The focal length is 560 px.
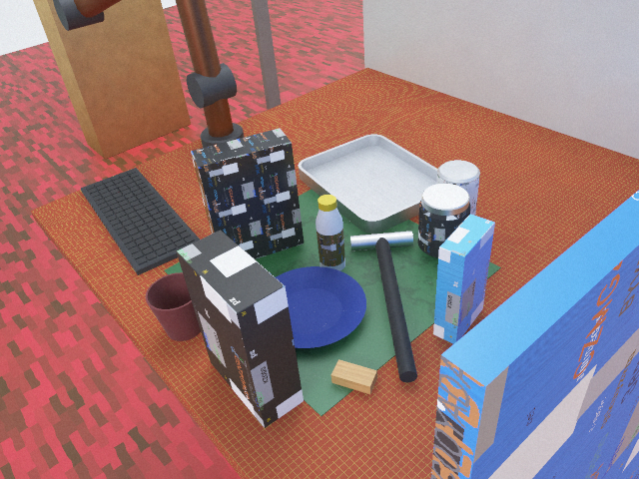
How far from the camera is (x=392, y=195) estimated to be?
1133 millimetres

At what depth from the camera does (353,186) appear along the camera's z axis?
1.170 metres

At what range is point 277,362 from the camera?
68.8 centimetres

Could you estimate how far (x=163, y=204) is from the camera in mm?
1153

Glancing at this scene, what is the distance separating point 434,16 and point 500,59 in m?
0.213

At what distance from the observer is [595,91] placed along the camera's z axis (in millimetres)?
1176

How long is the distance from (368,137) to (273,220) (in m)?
0.413

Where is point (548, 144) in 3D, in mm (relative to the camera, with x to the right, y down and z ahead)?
(511, -213, 1248)

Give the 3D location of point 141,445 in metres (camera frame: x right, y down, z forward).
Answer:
(-0.508, 0.588, 1.596)

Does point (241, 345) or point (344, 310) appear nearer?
point (241, 345)

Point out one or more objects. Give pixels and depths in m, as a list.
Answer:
- block (354, 376): 0.770 m
- tray (370, 181): 1.180 m
- box (252, 192): 0.930 m
- hammer (391, 294): 0.877 m

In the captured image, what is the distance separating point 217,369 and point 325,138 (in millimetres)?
712

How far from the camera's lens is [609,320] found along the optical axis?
274 millimetres

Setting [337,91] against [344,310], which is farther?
[337,91]

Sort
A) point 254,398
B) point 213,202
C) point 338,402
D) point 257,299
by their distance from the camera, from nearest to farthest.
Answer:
point 257,299, point 254,398, point 338,402, point 213,202

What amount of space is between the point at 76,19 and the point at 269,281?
0.984m

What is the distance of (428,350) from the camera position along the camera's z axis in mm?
819

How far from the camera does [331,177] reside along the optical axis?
1.205 m
